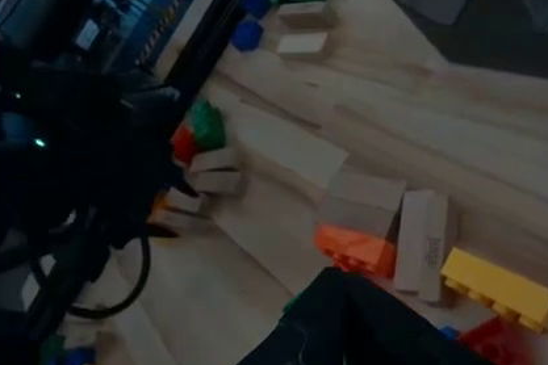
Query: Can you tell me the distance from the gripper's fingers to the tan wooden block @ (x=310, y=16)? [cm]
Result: 43.9cm
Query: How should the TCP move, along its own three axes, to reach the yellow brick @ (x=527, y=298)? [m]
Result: right 0.114m; down 0.074m; forward 0.110m
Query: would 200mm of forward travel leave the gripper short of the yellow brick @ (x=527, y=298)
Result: no
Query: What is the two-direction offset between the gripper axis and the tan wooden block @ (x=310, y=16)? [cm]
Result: left 0.5cm; up 9.4cm
